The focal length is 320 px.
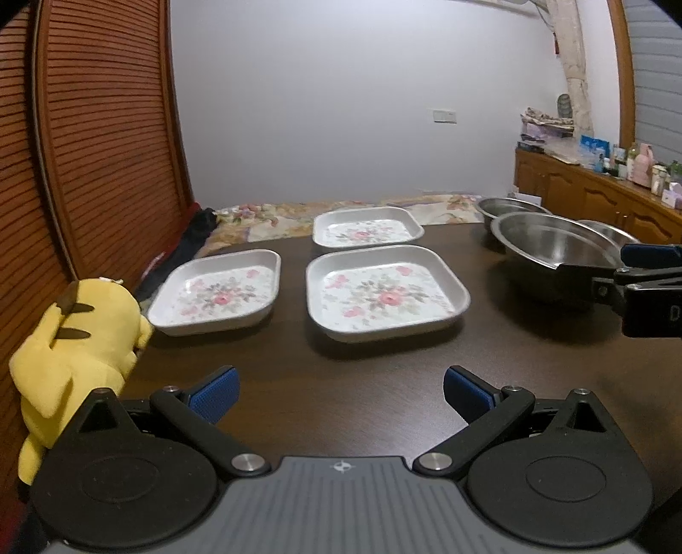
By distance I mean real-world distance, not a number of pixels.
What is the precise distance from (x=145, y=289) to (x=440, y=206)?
4.091 ft

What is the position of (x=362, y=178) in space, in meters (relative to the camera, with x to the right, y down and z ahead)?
(0.113, -0.829, 2.139)

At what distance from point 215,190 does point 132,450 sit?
2412 millimetres

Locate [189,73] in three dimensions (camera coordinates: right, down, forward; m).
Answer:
(-1.111, -1.571, 1.632)

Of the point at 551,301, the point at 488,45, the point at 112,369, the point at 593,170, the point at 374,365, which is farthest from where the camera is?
the point at 488,45

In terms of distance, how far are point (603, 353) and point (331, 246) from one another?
34.5cm

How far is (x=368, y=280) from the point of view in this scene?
33.0 centimetres

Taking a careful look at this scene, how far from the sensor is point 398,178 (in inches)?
84.55

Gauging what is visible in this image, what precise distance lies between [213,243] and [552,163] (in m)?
1.986

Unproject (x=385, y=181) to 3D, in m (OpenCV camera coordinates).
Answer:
(0.278, -0.817, 2.158)

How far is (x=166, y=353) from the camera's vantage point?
0.910 ft

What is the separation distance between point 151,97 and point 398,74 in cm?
158.2

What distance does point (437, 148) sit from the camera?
2.028 m

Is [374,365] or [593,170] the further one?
[593,170]

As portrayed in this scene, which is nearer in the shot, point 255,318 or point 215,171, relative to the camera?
point 255,318

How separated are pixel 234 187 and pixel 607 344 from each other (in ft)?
7.663

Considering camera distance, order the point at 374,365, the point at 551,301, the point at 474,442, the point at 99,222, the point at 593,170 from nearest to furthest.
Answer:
1. the point at 474,442
2. the point at 374,365
3. the point at 551,301
4. the point at 99,222
5. the point at 593,170

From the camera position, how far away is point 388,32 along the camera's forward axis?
5.159 feet

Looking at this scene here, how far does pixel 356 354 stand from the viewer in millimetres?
256

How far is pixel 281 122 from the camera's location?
6.242ft

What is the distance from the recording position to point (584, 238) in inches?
12.63

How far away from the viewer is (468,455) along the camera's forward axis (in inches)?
2.46

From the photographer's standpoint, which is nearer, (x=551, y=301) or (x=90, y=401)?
(x=90, y=401)
